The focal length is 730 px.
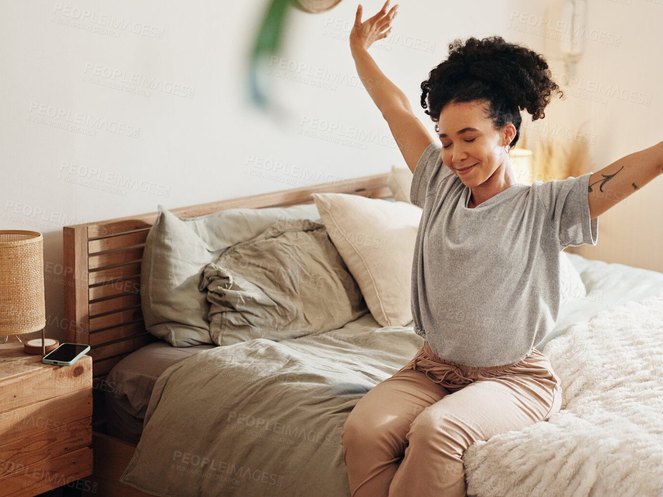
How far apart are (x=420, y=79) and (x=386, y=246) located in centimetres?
128

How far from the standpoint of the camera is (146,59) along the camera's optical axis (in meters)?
2.27

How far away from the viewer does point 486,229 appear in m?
1.50

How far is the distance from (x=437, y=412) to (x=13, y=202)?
4.34 feet

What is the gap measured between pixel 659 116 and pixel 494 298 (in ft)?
9.01

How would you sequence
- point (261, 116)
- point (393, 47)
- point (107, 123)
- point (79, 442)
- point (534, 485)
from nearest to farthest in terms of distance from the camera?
1. point (534, 485)
2. point (79, 442)
3. point (107, 123)
4. point (261, 116)
5. point (393, 47)

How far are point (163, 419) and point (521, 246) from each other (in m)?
0.99

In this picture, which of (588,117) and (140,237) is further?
(588,117)

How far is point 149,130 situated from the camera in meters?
2.31

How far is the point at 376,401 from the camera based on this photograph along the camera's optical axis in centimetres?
147

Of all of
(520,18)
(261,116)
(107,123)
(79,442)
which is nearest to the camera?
(79,442)

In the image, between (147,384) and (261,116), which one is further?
(261,116)

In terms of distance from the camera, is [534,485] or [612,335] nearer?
[534,485]

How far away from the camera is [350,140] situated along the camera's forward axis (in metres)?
3.08

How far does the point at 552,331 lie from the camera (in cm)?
208

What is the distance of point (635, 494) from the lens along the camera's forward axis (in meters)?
1.20

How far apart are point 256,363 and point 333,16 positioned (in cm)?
160

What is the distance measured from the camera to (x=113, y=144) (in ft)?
7.27

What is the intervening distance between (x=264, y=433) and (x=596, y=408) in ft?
2.42

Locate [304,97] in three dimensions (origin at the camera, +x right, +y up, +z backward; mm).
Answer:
(-105, 586, -2816)

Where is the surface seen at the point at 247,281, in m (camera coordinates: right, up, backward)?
(-0.26, -0.10, -2.20)

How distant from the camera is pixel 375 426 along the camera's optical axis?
1.40 metres

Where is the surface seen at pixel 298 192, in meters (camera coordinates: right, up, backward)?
(-0.12, 0.21, -2.75)
